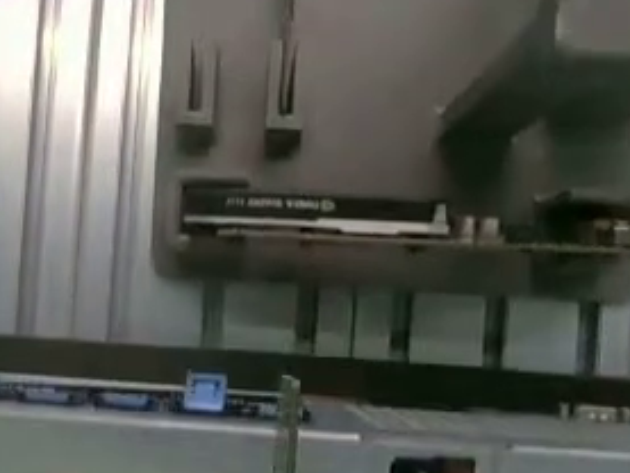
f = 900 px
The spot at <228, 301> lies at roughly 0.377 meters from the camera.
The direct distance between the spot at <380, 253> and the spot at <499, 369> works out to 0.068 meters.
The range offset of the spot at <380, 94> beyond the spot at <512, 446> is 0.173 meters.
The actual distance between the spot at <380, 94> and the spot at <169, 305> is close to 0.125 meters.
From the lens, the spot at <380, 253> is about 0.379 meters away.
